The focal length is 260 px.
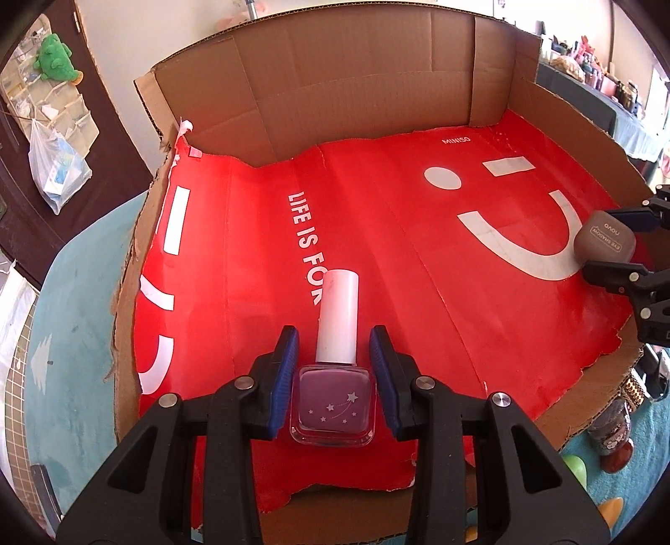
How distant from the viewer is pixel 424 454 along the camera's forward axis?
4.7 centimetres

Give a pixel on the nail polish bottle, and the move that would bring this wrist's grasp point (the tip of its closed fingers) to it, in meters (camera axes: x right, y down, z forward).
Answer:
[334, 398], offset (0.001, 0.018, -0.036)

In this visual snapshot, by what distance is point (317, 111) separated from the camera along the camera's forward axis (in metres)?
0.195

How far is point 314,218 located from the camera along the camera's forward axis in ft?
0.583

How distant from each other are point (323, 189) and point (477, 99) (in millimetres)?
203

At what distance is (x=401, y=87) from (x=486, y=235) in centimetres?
15.3

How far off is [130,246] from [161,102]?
0.128m

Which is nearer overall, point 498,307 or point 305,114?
point 498,307

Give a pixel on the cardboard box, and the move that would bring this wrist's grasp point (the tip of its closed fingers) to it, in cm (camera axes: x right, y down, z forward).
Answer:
(356, 84), offset (2.1, -19.1, 5.0)

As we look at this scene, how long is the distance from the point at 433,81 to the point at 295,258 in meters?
0.209

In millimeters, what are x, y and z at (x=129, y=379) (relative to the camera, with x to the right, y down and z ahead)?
(-78, 43, 69)

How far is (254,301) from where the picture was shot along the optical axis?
0.462ft

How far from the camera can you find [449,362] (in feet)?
0.370

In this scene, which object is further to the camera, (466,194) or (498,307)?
(466,194)

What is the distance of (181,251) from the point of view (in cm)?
13.5

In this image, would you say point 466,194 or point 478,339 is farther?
point 466,194

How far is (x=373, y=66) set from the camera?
169 mm

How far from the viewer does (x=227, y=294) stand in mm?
135

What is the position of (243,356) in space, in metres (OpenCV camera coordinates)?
(-0.045, 0.045, 0.119)
